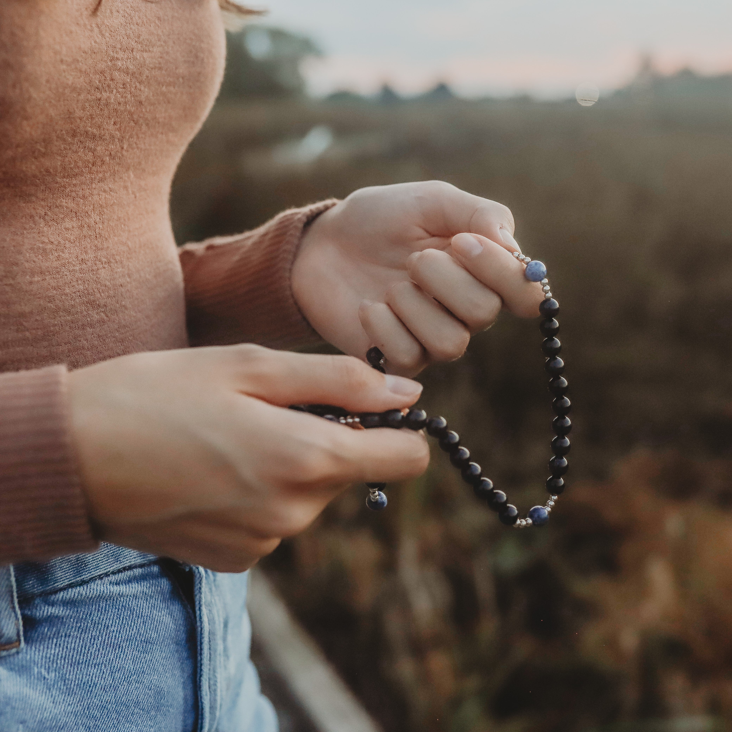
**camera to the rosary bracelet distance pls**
~35.1 centimetres.

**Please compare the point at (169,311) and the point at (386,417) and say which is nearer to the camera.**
The point at (386,417).

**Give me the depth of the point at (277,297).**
~41.1 centimetres.

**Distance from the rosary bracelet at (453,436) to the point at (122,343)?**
~12.6 centimetres.

